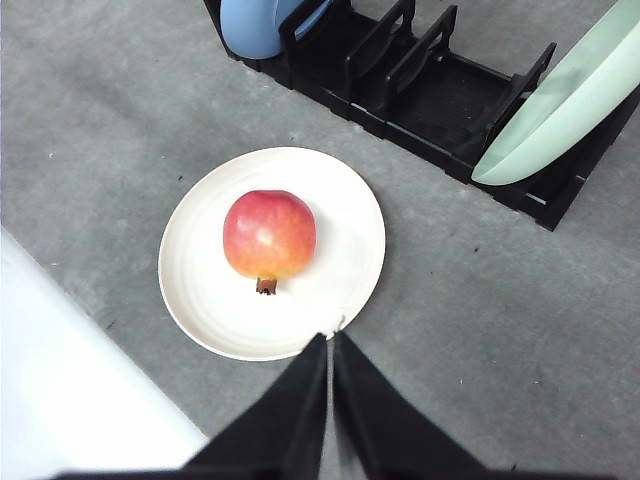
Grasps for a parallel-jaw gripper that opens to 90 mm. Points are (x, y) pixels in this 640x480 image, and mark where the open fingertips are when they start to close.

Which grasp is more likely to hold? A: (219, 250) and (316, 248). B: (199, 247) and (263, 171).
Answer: A

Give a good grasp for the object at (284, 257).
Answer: [[235, 274], [302, 196]]

